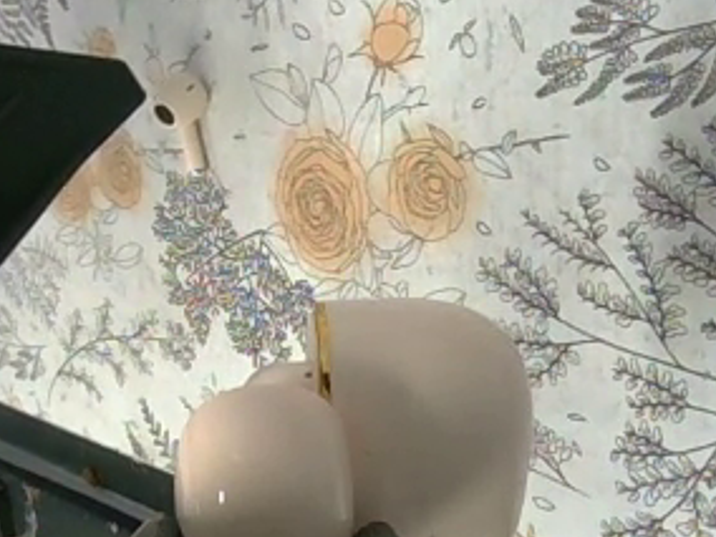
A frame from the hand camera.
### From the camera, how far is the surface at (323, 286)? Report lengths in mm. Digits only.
321

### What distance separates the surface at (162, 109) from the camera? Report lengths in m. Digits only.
0.361

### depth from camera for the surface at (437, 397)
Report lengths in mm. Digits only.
145

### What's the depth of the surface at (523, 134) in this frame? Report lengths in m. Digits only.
0.259

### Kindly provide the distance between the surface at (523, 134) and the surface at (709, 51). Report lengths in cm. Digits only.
4.9

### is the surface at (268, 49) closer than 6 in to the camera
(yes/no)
No

